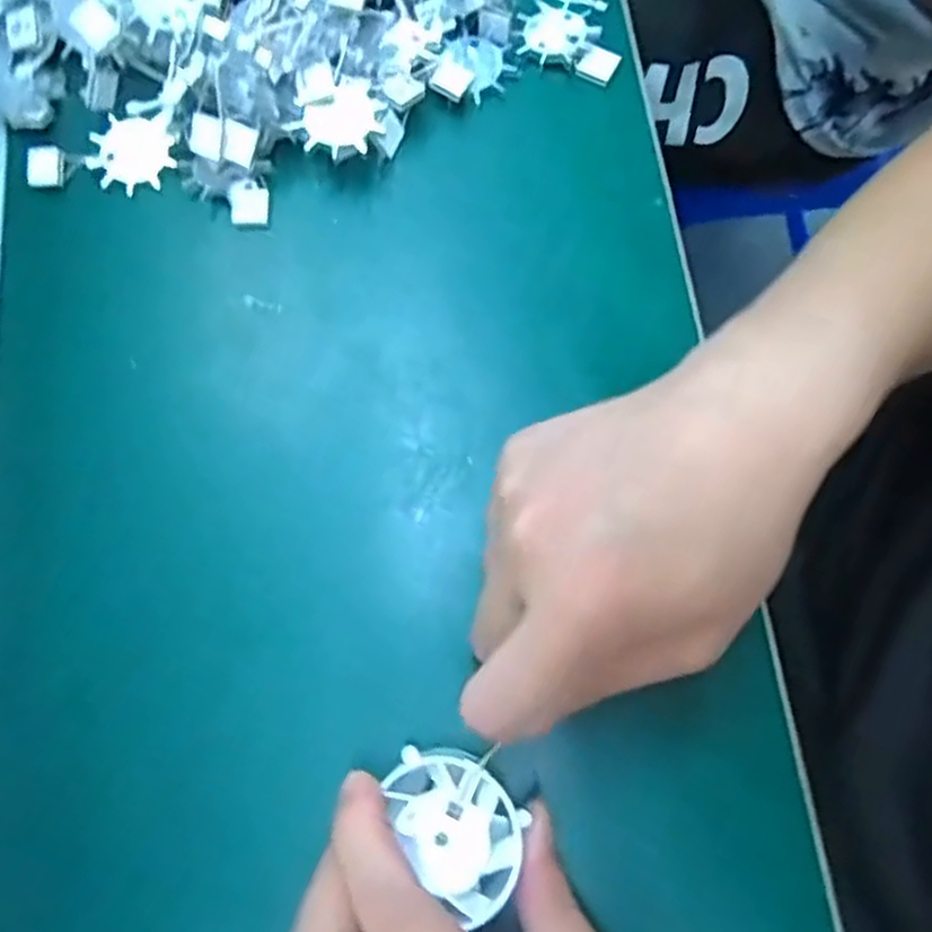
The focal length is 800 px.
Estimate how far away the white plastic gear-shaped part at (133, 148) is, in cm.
35.9
